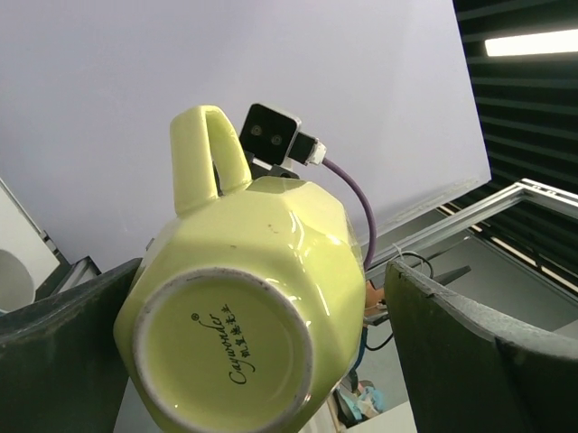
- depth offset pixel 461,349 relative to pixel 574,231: -268.2 cm.
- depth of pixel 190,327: 9.2 cm.
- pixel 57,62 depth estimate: 66.6 cm.
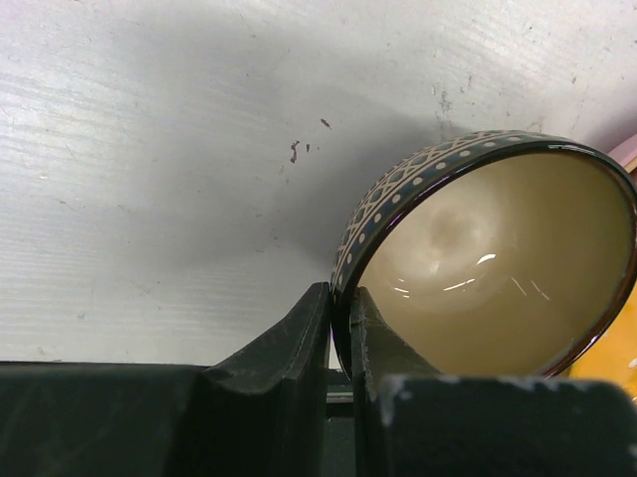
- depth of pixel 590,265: 15.4 cm.
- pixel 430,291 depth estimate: 18.5 cm.
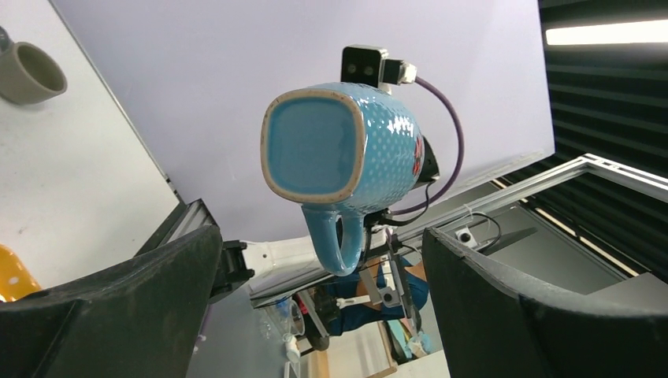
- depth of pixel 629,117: 210.8 cm.
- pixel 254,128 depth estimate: 76.6 cm.
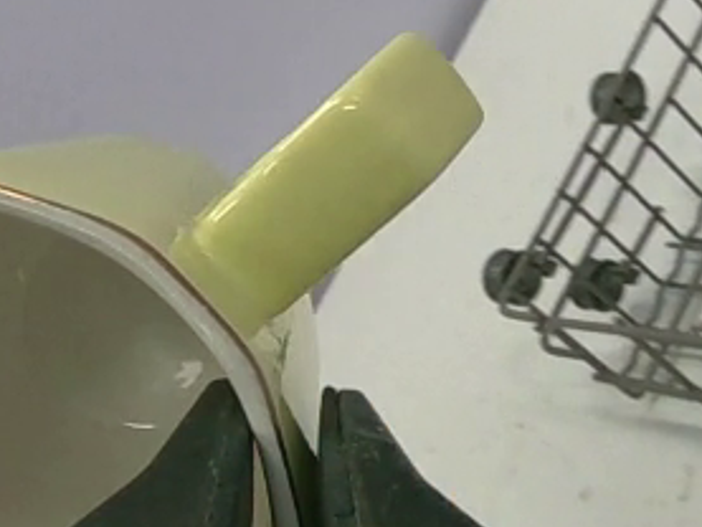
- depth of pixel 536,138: 81.6 cm.
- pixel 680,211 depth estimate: 64.5 cm.
